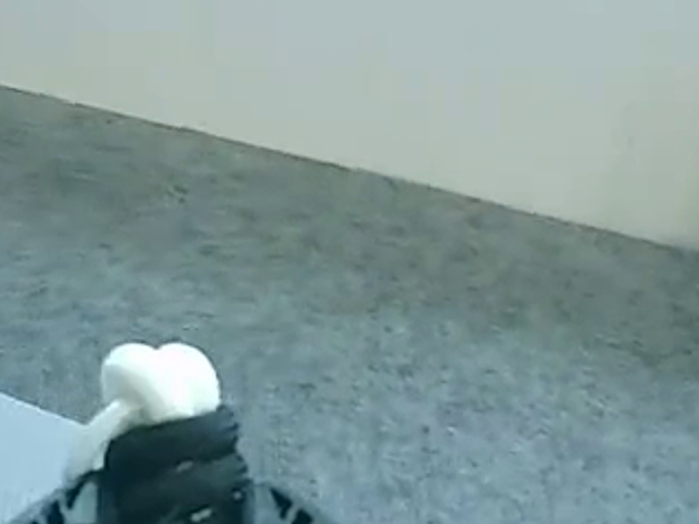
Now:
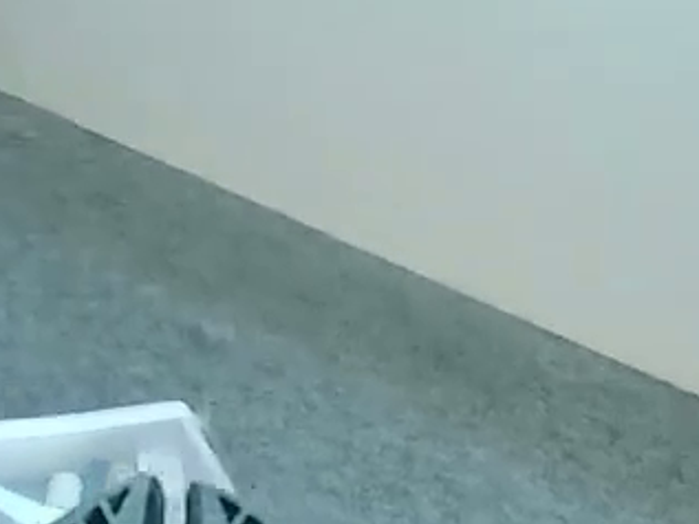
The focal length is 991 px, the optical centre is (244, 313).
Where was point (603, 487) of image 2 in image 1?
[244, 276]
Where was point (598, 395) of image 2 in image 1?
[234, 184]
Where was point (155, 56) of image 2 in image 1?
out of view
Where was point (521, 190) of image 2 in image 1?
out of view
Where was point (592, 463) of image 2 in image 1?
[232, 254]
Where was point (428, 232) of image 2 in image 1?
[30, 45]
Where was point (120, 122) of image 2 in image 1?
out of view
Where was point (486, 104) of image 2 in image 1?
out of view
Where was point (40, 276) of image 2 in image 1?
out of view
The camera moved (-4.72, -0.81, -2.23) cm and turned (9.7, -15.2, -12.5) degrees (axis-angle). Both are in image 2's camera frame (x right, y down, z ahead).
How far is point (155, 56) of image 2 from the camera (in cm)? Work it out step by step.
Match in image 1: out of view, so can't triangulate
Depth: about 51.9 cm
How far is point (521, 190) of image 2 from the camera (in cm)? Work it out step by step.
Match in image 1: out of view, so can't triangulate
Depth: about 48.6 cm
